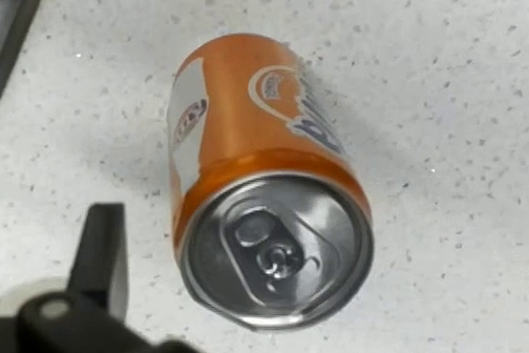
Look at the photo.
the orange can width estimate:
5.0cm.
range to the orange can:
20.4cm.
